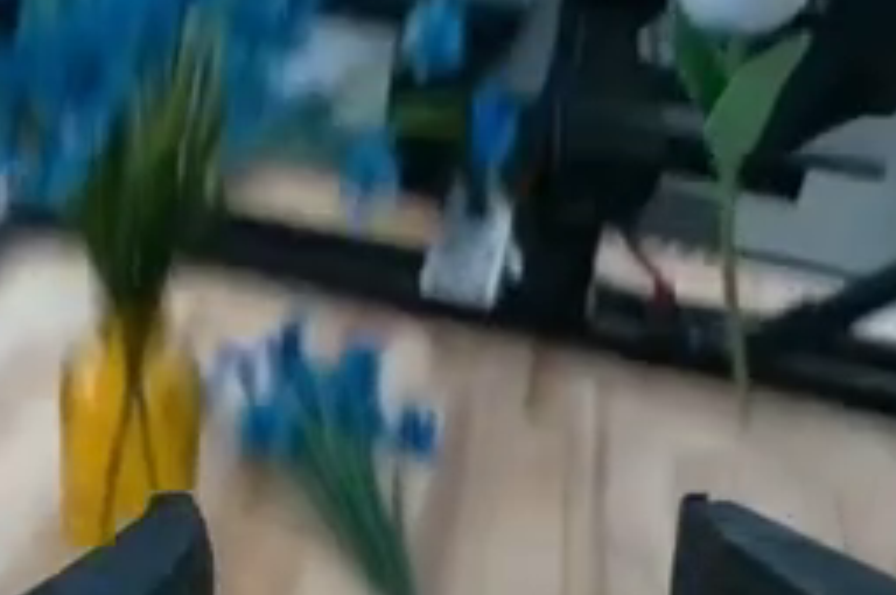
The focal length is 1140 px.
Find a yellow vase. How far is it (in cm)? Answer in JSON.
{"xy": [124, 428], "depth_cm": 49.8}
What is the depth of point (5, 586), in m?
0.51
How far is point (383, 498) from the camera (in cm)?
58.5
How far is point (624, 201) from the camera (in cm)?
70.8
